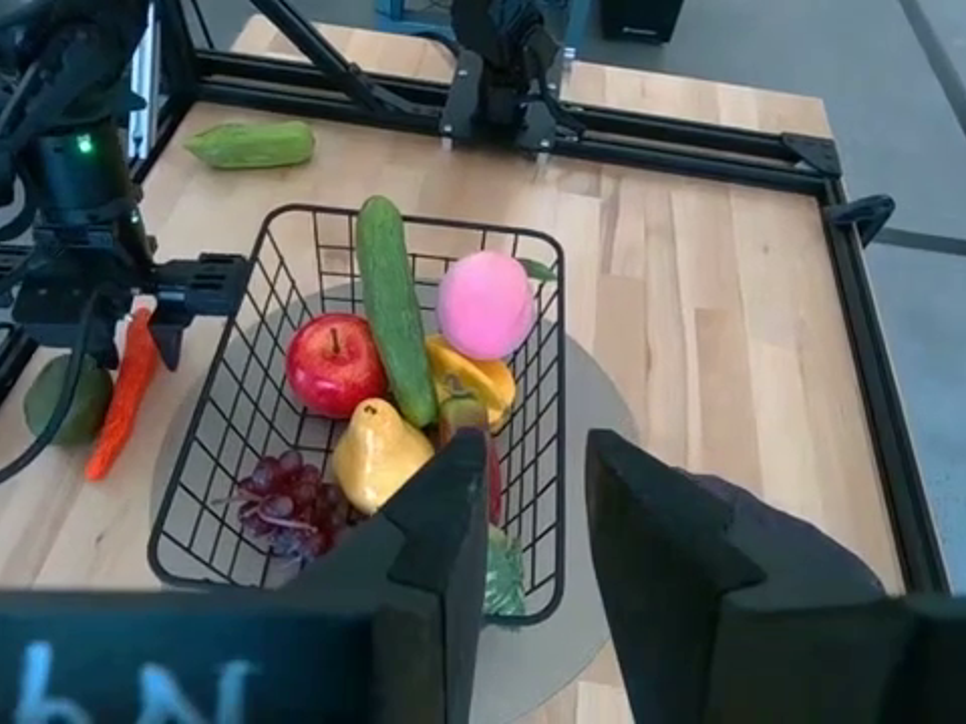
### Would the gripper still be short of the cucumber after advancing 100 millimetres in the direction it points? Yes or no?
Yes.

### Would the gripper still be short of the tomato after advancing 640 millimetres in the direction it points? Yes or no?
No.

### how far left-right is the cucumber relative to the hand
Answer in millimeters. A rough figure will do.
Around 63 millimetres left.

